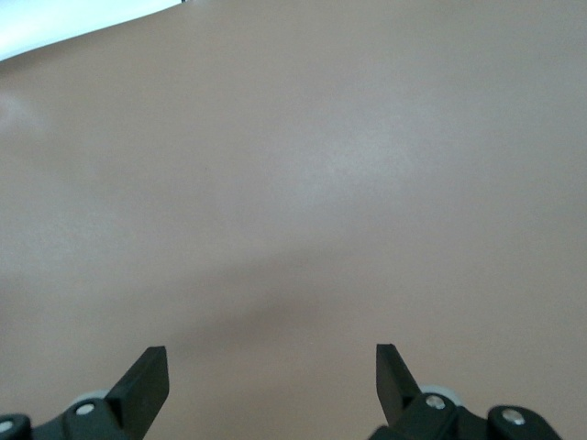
Question: Guess how far the point at (444, 339) is from the lens. (in cm)
Answer: 61

Question: Guess how far the point at (113, 63) is from the lens. (in cm)
Answer: 61

Question: Guess how far the point at (572, 183) is from the lens. (in cm)
Answer: 58

Question: Guess how far the point at (499, 407) is from the lens. (in cm)
Answer: 10

Question: Guess how far the point at (260, 308) is from the lens. (in cm)
Answer: 62

Question: Guess how far the point at (442, 28) is from the lens. (in cm)
Answer: 58

